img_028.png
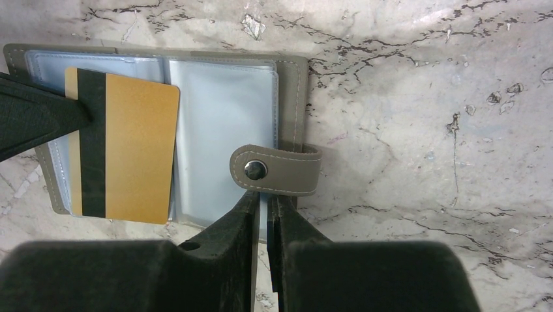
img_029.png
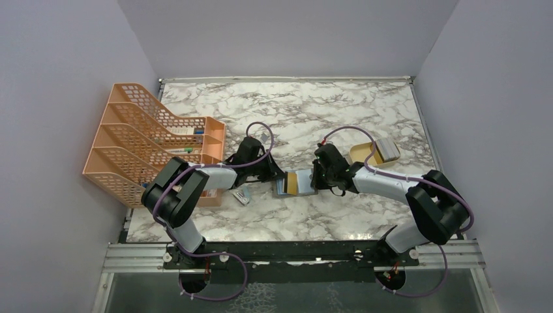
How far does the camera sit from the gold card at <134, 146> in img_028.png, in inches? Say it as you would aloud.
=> six inches
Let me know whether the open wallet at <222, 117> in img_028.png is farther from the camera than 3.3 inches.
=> yes
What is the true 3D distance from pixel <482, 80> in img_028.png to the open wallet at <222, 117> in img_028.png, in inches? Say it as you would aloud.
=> five inches
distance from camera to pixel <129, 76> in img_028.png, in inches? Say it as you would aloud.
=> six inches
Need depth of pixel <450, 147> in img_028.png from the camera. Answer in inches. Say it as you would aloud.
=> five inches
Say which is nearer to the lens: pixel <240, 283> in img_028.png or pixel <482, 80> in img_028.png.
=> pixel <240, 283> in img_028.png
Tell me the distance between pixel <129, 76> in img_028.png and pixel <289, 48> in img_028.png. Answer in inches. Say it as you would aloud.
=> three inches
